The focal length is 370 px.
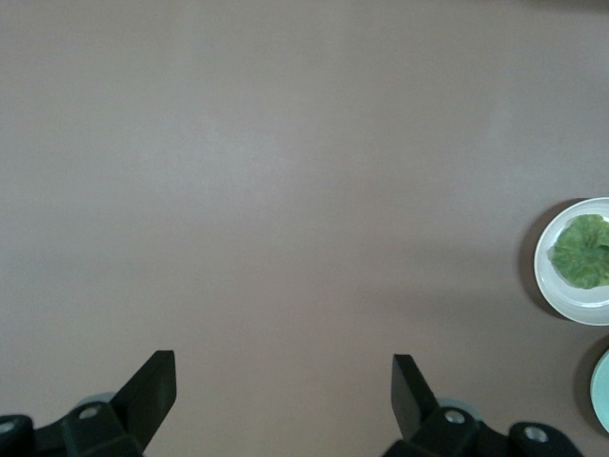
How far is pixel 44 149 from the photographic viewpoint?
64.2 centimetres

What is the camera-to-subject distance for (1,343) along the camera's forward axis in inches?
26.69

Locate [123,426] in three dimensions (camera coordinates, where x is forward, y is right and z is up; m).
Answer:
(0.107, -0.054, -0.057)

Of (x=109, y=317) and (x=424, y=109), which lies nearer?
(x=424, y=109)

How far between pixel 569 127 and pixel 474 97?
15.3 cm

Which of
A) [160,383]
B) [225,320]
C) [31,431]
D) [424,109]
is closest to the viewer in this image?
[31,431]

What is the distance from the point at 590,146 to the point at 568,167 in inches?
1.74

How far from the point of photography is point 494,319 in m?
0.604

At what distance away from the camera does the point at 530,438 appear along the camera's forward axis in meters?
0.094

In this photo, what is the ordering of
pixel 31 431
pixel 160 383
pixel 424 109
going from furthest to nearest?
pixel 424 109 → pixel 160 383 → pixel 31 431

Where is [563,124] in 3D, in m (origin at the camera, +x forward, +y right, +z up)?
(0.570, 0.400, 0.169)

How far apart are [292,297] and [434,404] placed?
52.1 centimetres

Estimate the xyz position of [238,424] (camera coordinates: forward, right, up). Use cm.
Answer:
(65.5, -12.3, -34.2)

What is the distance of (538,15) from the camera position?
1.839 feet

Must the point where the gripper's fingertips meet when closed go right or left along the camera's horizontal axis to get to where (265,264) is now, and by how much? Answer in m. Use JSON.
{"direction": "left", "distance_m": 0.062}

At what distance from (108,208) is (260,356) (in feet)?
1.215

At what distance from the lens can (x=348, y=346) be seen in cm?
62.7

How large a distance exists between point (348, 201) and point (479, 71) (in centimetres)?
28.6

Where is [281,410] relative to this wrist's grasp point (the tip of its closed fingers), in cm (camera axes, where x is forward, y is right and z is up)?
(48.2, -3.6, -25.1)

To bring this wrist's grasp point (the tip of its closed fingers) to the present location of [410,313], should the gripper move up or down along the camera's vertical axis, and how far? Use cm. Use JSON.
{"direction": "down", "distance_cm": 7.3}

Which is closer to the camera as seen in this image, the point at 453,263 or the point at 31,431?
the point at 31,431

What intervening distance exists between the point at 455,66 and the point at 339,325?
458 millimetres

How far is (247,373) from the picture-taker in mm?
646

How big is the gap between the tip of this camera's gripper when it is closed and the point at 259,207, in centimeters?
47.3

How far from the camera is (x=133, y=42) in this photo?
2.013 ft

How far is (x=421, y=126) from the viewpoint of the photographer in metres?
0.588
